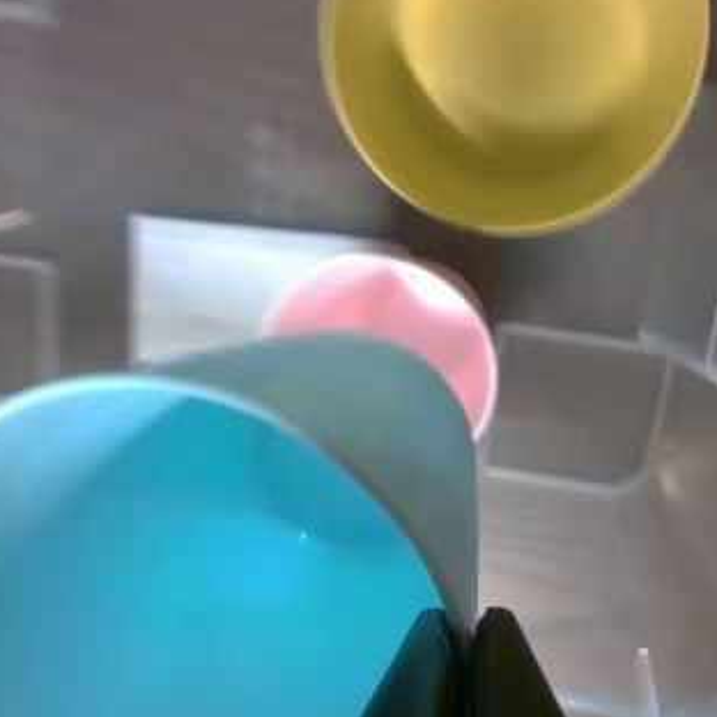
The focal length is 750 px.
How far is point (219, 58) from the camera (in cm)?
30.1
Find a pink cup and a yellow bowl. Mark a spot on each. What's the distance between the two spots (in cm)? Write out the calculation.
Pink cup: at (380, 295), depth ≈ 29.8 cm
Yellow bowl: at (513, 90), depth ≈ 28.6 cm
Offset in the image plane ≈ 9.3 cm
Depth offset = 29.8 - 28.6 = 1.2 cm
Distance = sqrt(offset in the image plane^2 + depth offset^2) = sqrt(9.3^2 + 1.2^2) = 9.4 cm
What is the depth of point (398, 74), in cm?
27.2
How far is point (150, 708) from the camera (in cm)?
12.7
